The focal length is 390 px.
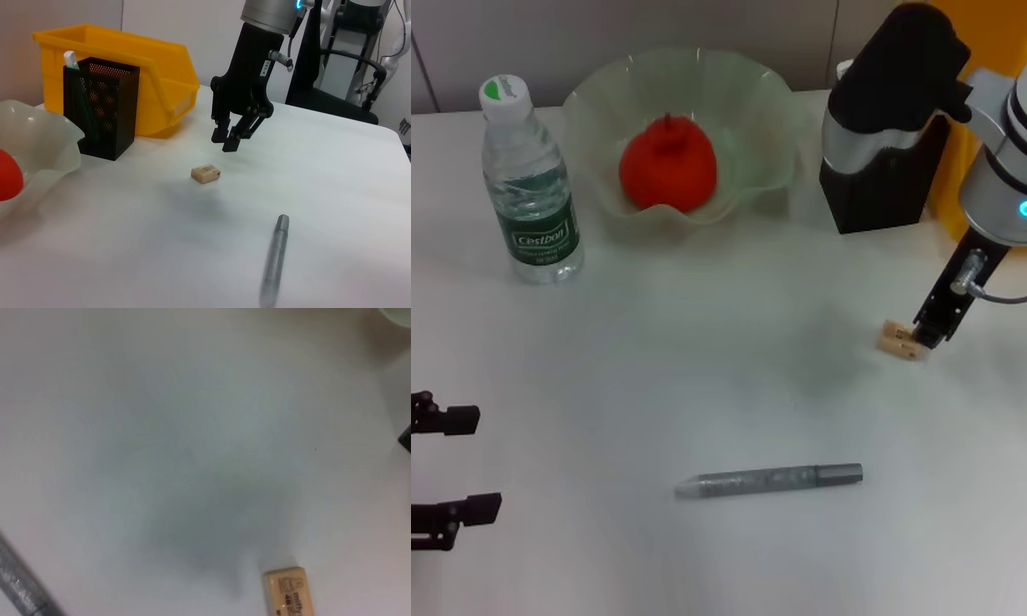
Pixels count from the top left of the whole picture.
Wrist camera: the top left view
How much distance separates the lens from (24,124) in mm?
469

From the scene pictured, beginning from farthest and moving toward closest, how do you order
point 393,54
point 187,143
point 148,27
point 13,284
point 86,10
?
point 393,54 → point 148,27 → point 86,10 → point 187,143 → point 13,284

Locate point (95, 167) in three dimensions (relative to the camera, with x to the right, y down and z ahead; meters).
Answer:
(-0.129, 0.015, 0.479)

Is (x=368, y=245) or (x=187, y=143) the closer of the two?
(x=368, y=245)

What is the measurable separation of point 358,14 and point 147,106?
2.056m

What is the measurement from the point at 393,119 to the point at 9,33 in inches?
98.84

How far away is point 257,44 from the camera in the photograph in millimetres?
394

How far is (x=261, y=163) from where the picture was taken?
559 mm

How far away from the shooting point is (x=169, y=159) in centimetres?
53.0

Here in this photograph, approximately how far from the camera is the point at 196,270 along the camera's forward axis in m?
0.347

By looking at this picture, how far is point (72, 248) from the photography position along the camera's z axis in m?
0.350

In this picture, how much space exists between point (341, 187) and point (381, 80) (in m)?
1.508

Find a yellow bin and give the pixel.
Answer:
(160, 71)

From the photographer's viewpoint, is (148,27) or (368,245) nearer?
(368,245)

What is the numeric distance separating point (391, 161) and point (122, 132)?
1.401 feet

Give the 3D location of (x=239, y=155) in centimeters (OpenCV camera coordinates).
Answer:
(5.7, 0.0, 57.3)

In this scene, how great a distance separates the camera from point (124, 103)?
48.7cm

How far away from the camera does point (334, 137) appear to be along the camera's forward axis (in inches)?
27.43
